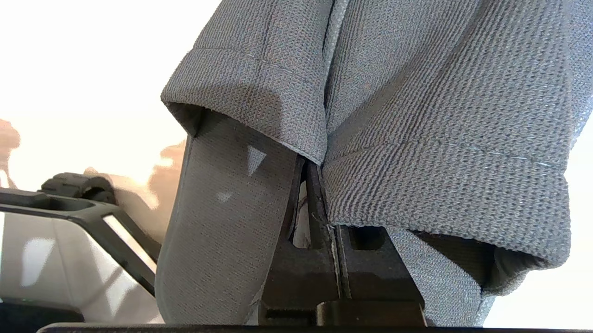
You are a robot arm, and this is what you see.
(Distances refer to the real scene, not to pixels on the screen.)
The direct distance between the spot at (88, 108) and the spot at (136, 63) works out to 4.6 inches.
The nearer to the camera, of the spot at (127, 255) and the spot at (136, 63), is the spot at (127, 255).
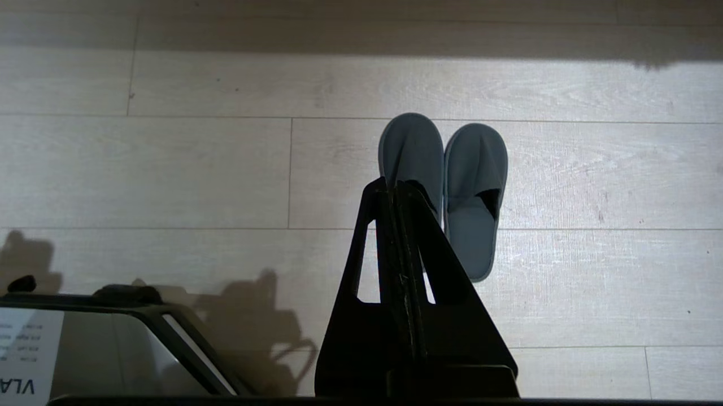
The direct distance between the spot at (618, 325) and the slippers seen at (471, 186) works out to 13.6 inches.
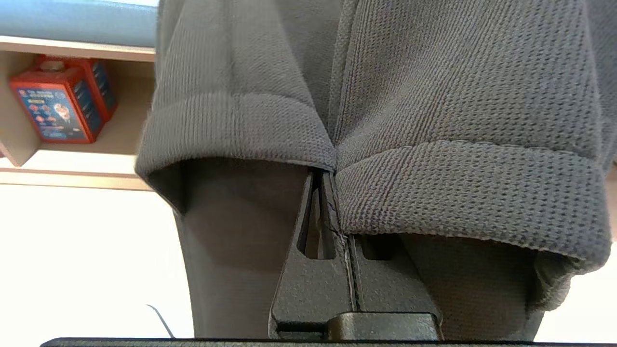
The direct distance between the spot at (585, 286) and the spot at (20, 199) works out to 60.6 inches.
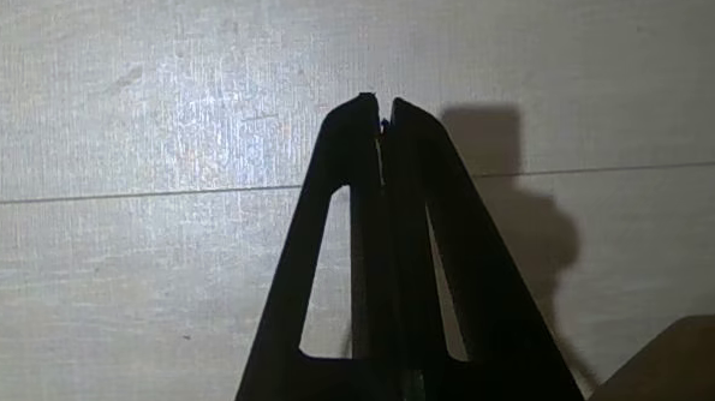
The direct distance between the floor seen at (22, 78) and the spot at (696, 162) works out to 19.3 inches.
